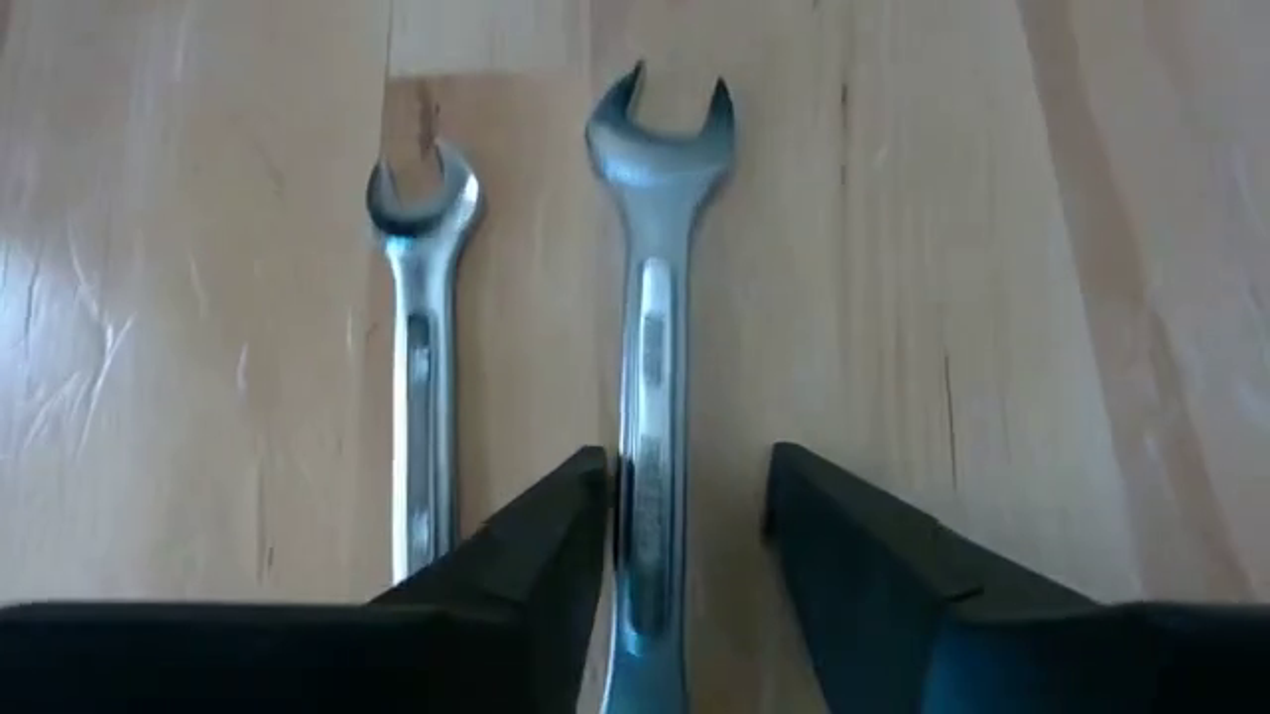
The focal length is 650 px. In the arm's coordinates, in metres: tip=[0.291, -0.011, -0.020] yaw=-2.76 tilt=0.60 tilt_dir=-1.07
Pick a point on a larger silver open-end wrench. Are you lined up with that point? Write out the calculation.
Larger silver open-end wrench: at (651, 340)
Going straight down, the gripper lands at: (698, 474)
Error right in the picture ~ -0.007 m
Error up in the picture ~ 0.020 m
Picture right, in the arm's axes = (cos(yaw), sin(yaw)) = (cos(-2.76), sin(-2.76)) = (-0.928, -0.372)
Picture up, in the arm's axes = (-sin(yaw), cos(yaw)) = (0.372, -0.928)
Move = error right * picture right + error up * picture up = -0.007 * (-0.928, -0.372) + 0.020 * (0.372, -0.928) = (0.014, -0.016) m
New position = tip + move = (0.291, -0.011) + (0.014, -0.016) = (0.305, -0.027) m
Distance to move = sqrt(0.014**2 + (-0.016)**2) = 0.021 m
Lined up (within 0.02 m)? 0.021 >= 0.02, so no
